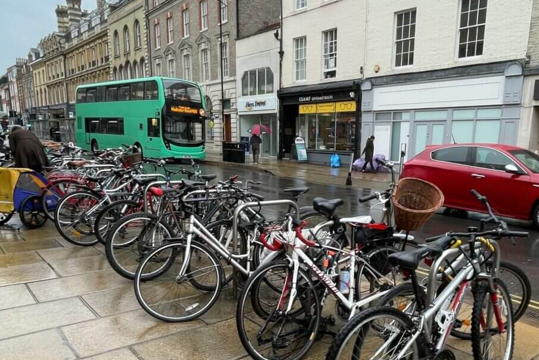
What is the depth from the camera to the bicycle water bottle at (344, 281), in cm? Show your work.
Edges: (344, 270), (344, 294)
Physical size parallel to the image plane ≈ 19.4 cm
Apparent size = 294 − 270 = 24 px
Focal length ≈ 410 px
Distance = focal length × physical size ÷ apparent size = 410 × 19.4 ÷ 24 = 331.4 cm
